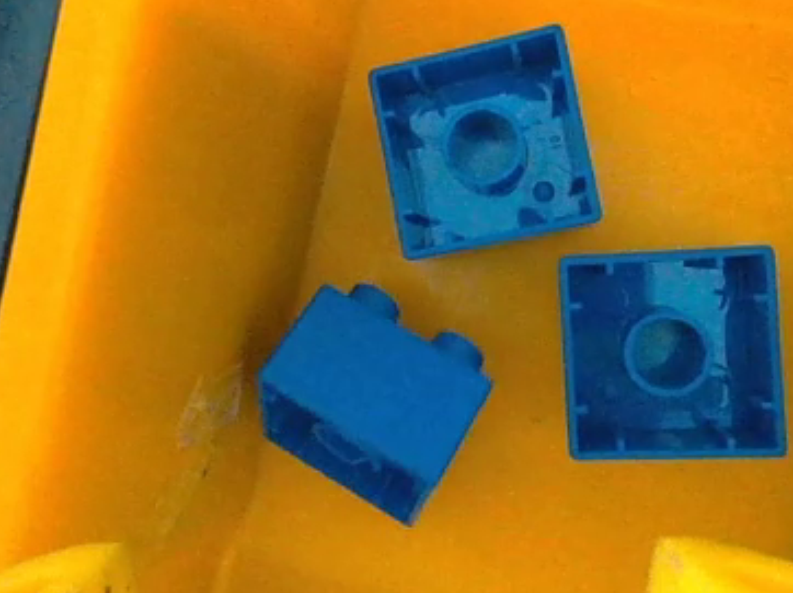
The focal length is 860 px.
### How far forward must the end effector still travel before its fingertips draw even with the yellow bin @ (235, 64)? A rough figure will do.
5 cm.

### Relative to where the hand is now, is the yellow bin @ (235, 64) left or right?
Left.

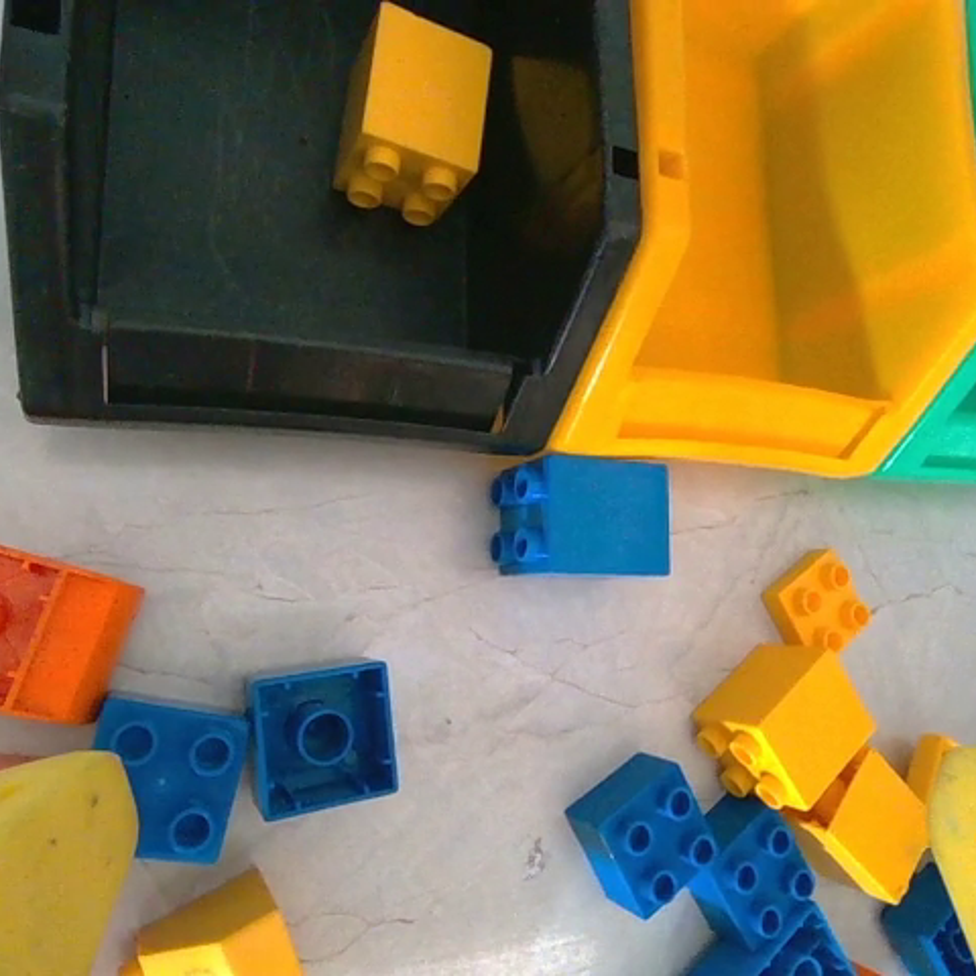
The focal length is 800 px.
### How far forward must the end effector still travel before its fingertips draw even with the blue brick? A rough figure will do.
12 cm.

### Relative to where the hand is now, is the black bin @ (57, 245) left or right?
Left.

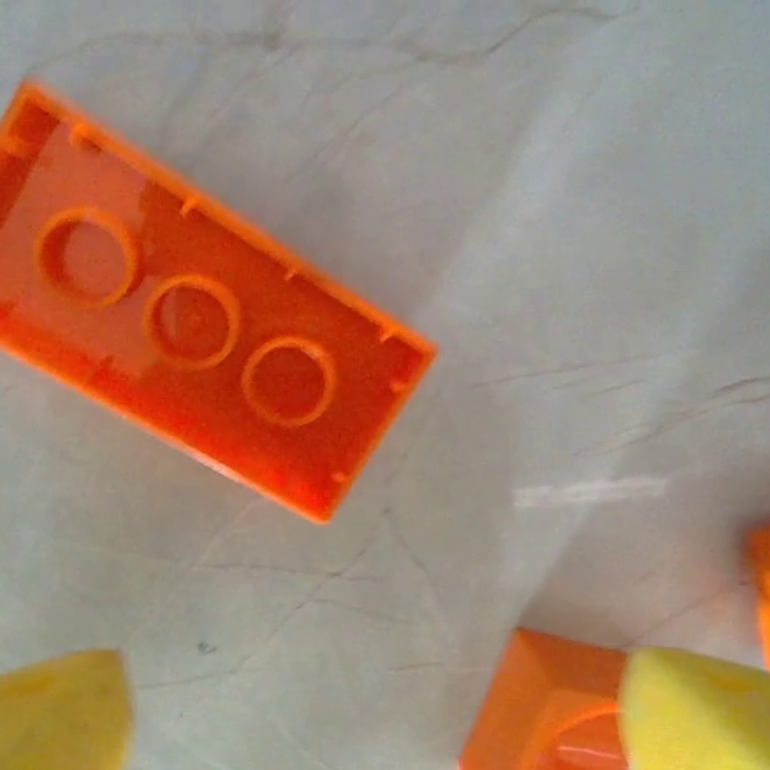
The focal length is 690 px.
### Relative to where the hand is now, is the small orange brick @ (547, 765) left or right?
Right.

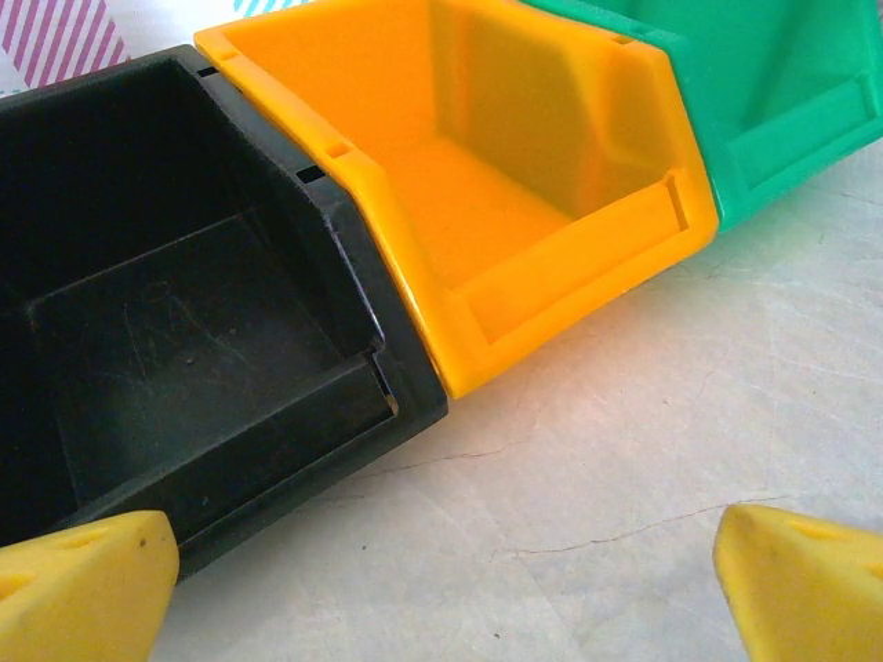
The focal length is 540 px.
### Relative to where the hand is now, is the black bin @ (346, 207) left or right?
Left.

